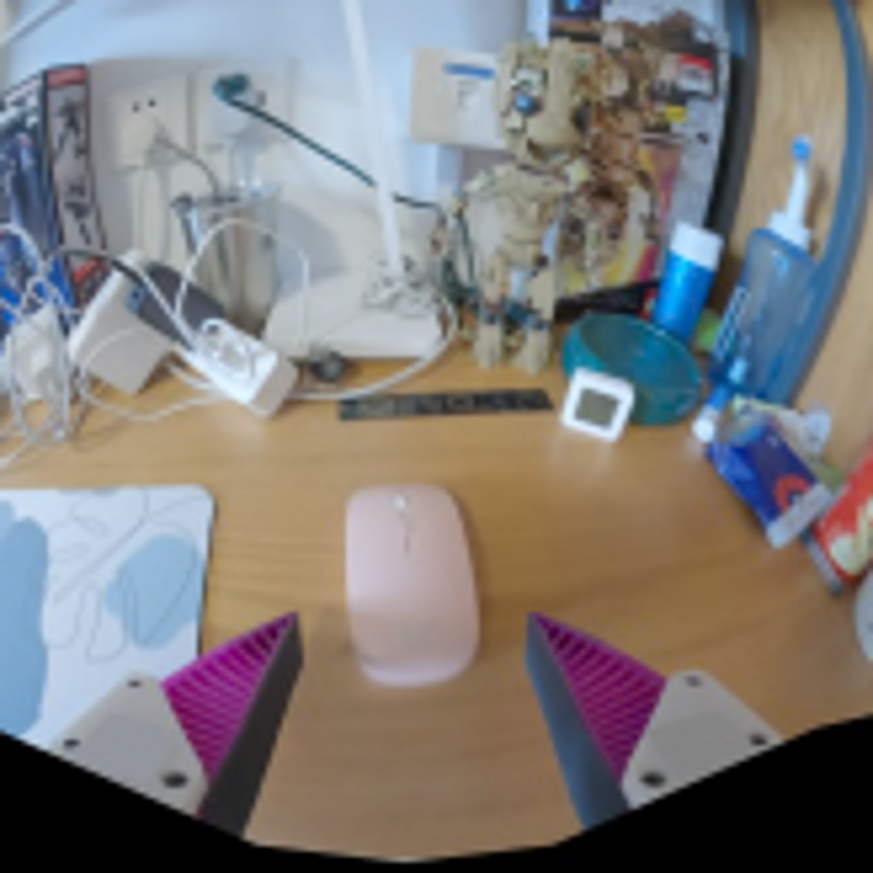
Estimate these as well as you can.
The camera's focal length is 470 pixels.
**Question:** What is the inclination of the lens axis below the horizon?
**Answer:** 43°

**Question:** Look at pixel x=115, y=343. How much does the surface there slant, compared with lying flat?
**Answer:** 88°

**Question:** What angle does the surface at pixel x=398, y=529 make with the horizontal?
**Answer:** 2°

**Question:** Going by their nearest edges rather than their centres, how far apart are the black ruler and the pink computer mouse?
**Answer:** 8 centimetres

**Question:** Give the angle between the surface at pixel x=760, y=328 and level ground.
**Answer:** 78°

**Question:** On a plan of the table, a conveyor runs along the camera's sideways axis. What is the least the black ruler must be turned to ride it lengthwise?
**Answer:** 9°

